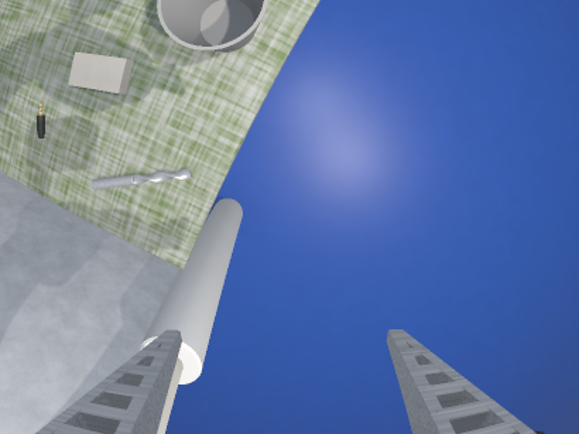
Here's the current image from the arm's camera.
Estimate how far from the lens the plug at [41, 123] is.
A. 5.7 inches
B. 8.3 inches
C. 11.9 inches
C. 11.9 inches

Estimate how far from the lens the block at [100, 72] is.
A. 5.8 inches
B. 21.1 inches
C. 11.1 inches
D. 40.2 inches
C. 11.1 inches

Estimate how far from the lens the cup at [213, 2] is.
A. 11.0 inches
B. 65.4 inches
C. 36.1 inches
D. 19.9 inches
A. 11.0 inches

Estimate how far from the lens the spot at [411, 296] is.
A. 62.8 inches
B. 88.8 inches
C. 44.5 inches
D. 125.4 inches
C. 44.5 inches

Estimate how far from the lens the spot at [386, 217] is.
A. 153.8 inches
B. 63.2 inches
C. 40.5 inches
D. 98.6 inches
C. 40.5 inches

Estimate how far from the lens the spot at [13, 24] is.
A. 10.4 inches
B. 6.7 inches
A. 10.4 inches

